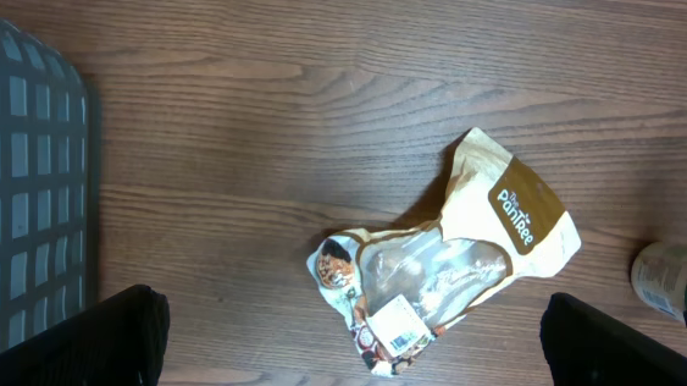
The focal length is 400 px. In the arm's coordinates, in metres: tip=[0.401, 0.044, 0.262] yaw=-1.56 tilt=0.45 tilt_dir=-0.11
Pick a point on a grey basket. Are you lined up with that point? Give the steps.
Grey basket: at (28, 100)
Spot straight below the gripper: (334, 203)
Gap right in the image: about -0.187 m
Gap up in the image: about 0.073 m
Image right, in the arm's axes = (cos(yaw), sin(yaw)) = (cos(-1.56), sin(-1.56)) = (0.011, -1.000)
Image up, in the arm's axes = (-sin(yaw), cos(yaw)) = (1.000, 0.011)
Move = gap right * image right + gap up * image up = -0.187 * (0.011, -1.000) + 0.073 * (1.000, 0.011) = (0.071, 0.188) m
New position = tip + move = (0.401, 0.044) + (0.071, 0.188) = (0.472, 0.232) m
Length of the move = sqrt(0.071^2 + 0.188^2) = 0.201 m
Lined up (within 0.02 m)? 0.201 >= 0.02, so no
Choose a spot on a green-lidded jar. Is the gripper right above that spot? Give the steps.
Green-lidded jar: at (685, 276)
Spot straight below the gripper: (334, 203)
Gap right in the image: about 0.285 m
Gap up in the image: about -0.054 m
Image right, in the arm's axes = (cos(yaw), sin(yaw)) = (cos(-1.56), sin(-1.56)) = (0.011, -1.000)
Image up, in the arm's axes = (-sin(yaw), cos(yaw)) = (1.000, 0.011)
Move = gap right * image right + gap up * image up = 0.285 * (0.011, -1.000) + (-0.054) * (1.000, 0.011) = (-0.051, -0.286) m
New position = tip + move = (0.401, 0.044) + (-0.051, -0.286) = (0.350, -0.242) m
Length of the move = sqrt((-0.051)^2 + (-0.286)^2) = 0.291 m
Lined up (within 0.02 m)? 0.291 >= 0.02, so no
